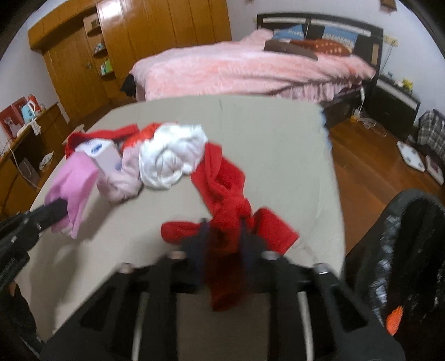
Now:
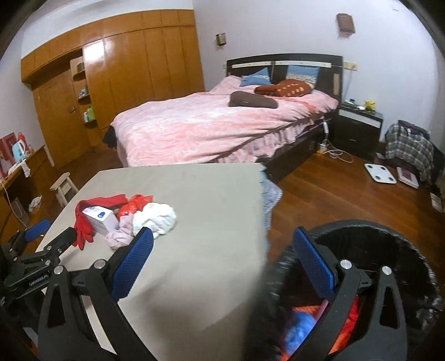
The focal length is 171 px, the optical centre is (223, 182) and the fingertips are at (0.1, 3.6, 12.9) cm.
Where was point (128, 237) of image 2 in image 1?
[133, 180]
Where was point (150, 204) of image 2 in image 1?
[167, 126]
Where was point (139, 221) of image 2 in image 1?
[149, 153]
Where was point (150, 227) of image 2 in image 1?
[170, 162]
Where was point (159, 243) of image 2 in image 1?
[181, 190]
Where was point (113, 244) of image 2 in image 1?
[109, 192]
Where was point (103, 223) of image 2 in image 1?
[97, 161]
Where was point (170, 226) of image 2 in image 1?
[199, 157]
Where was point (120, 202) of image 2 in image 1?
[128, 132]
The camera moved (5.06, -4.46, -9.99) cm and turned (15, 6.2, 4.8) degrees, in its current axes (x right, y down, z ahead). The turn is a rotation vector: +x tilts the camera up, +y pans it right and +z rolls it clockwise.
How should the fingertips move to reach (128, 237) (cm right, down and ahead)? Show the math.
In image 1: (133, 180)
Lens distortion: too large to triangulate
Depth ≈ 24.3 cm
Right of the camera ≈ -15.8 cm
Down from the camera ≈ 9.2 cm
From the fingertips = (right, down, depth) - fingertips = (-15.8, 9.2, 24.3) - (0.1, 3.6, 12.9) = (-15.9, 5.6, 11.4) cm
Would closing now pinch that exact spot? no
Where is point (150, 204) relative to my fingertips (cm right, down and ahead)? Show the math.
In image 1: (167, 126)
Lens distortion: too large to triangulate
Depth ≈ 26.4 cm
Right of the camera ≈ -12.0 cm
Down from the camera ≈ 3.7 cm
From the fingertips = (right, down, depth) - fingertips = (-12.0, 3.7, 26.4) - (0.1, 3.6, 12.9) = (-12.1, 0.1, 13.5) cm
Would closing now pinch that exact spot? no
